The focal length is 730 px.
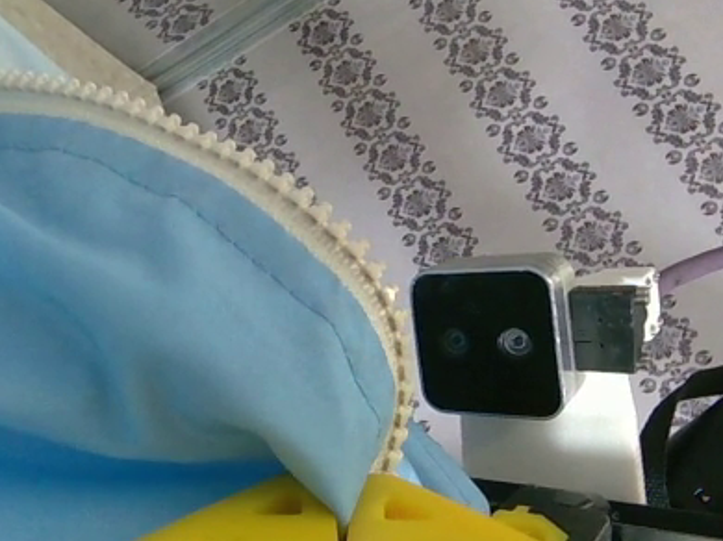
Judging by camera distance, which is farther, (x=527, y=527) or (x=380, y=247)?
(x=380, y=247)

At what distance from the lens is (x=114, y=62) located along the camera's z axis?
0.76 meters

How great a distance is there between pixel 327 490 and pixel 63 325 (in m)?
0.04

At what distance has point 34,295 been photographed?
83 mm

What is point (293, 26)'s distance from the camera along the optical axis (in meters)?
0.85

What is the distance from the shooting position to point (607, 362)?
0.654 ft

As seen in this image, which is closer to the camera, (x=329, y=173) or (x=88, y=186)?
(x=88, y=186)

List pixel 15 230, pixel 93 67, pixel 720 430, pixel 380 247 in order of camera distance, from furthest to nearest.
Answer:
1. pixel 380 247
2. pixel 93 67
3. pixel 720 430
4. pixel 15 230

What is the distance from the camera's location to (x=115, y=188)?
8.7 cm

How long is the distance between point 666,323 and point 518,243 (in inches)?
6.19

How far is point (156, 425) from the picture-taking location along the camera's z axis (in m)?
0.09

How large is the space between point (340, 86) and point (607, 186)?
12.28 inches

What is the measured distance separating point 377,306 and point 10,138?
50 mm

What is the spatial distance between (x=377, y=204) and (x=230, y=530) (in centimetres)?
72.5

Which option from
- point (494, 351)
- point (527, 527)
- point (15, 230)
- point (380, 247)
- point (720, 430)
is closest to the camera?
point (15, 230)

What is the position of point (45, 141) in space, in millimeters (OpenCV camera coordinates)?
(-39, -16, 87)

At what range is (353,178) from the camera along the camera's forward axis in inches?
31.68

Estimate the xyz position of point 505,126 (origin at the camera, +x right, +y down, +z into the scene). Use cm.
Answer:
(15.0, -15.1, 76.4)

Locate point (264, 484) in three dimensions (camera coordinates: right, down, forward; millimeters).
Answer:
(-11, 25, 86)

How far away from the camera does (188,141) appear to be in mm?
87

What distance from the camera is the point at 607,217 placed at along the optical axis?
0.72 metres

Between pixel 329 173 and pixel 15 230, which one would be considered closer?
pixel 15 230
